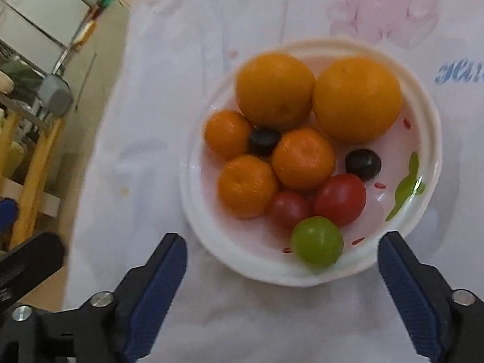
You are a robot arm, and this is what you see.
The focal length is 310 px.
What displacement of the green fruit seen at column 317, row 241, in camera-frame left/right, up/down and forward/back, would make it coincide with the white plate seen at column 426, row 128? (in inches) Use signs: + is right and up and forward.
(3.1, 2.6, 0.8)
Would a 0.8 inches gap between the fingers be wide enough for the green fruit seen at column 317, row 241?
Nope.
